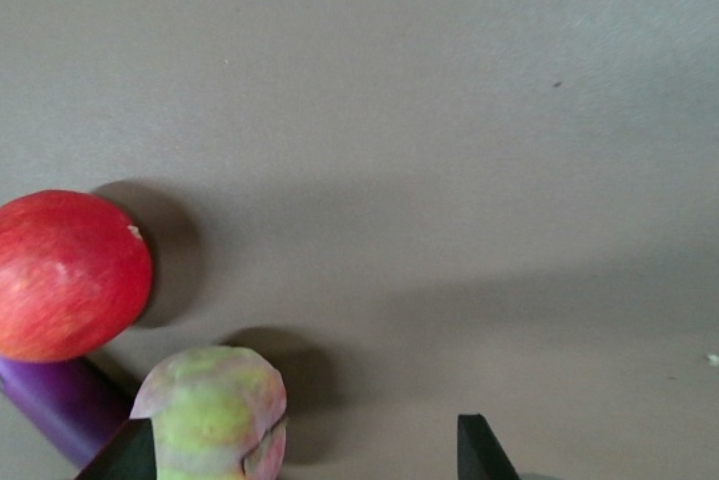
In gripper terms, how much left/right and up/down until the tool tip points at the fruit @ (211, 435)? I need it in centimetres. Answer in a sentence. Jog 4.0 centimeters to the left and 2.3 centimeters down.
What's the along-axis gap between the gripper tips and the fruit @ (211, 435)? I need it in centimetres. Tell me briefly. About 3.7 centimeters.
